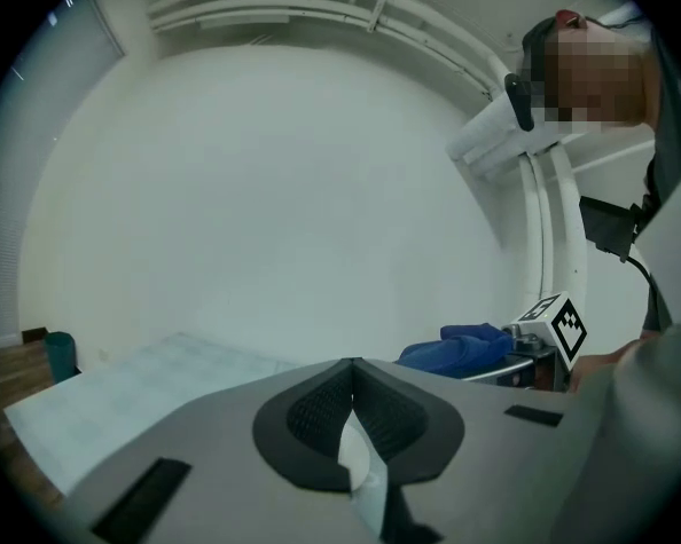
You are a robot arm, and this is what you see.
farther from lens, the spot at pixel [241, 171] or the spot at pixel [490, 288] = spot at pixel [490, 288]
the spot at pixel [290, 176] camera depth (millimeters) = 641
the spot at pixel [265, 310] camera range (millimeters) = 602
